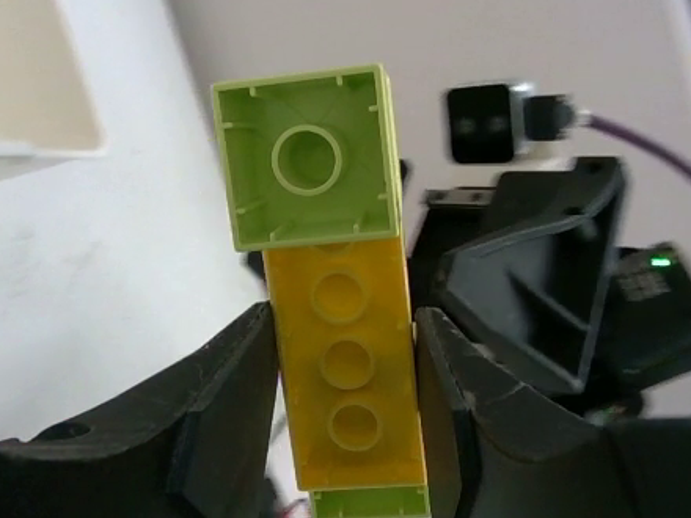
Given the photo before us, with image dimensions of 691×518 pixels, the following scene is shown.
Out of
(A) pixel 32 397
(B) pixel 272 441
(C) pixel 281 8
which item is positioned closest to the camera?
(A) pixel 32 397

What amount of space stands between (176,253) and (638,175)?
0.511 meters

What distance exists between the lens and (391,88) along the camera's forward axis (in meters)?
0.708

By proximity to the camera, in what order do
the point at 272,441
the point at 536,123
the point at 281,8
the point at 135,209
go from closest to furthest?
1. the point at 536,123
2. the point at 135,209
3. the point at 272,441
4. the point at 281,8

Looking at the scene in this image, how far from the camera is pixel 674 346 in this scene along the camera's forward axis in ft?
0.962

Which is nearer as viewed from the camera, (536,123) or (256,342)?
(256,342)

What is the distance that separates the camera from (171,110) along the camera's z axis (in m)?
0.637

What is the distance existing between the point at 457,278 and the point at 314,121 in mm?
74

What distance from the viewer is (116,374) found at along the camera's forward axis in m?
0.437

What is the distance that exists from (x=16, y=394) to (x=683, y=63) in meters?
0.698

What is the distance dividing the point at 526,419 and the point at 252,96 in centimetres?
7.8

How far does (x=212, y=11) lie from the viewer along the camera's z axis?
73.4 centimetres

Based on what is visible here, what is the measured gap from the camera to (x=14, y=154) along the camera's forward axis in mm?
263

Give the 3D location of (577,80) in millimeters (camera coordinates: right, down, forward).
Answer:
(260, -200, 671)

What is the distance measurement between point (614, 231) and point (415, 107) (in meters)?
0.495

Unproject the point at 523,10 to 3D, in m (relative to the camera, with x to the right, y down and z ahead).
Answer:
(0.199, -0.277, 0.667)

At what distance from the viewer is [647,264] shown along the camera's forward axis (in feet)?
0.965

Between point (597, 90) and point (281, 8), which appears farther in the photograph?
point (281, 8)

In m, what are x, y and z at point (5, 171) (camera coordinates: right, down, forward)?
(-0.164, -0.042, 0.304)

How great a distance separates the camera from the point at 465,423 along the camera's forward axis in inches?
3.11

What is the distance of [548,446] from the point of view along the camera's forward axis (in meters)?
0.067

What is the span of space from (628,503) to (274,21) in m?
0.754

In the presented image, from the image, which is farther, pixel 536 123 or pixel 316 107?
pixel 536 123
